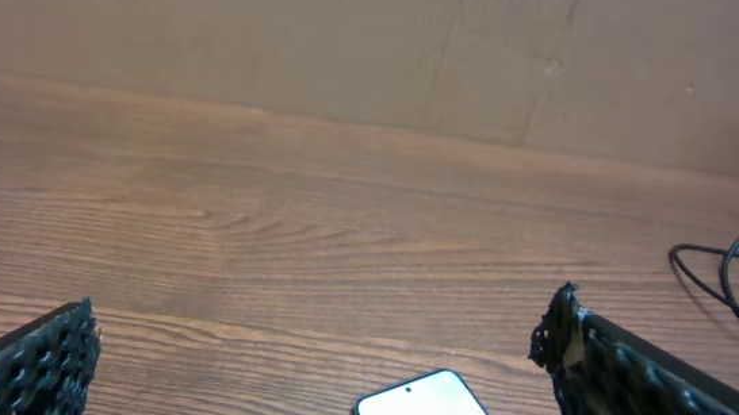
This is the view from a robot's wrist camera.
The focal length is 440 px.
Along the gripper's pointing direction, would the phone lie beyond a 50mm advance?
Yes

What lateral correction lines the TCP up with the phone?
78mm right

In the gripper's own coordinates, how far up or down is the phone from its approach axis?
162mm down

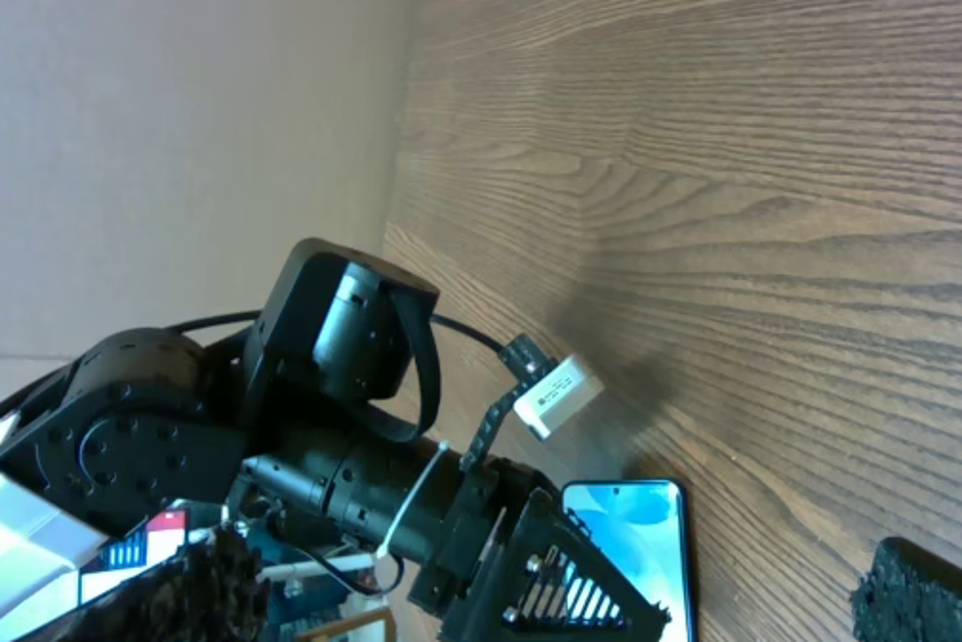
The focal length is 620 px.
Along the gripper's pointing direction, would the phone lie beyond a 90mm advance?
Yes

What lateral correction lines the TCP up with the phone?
29mm right

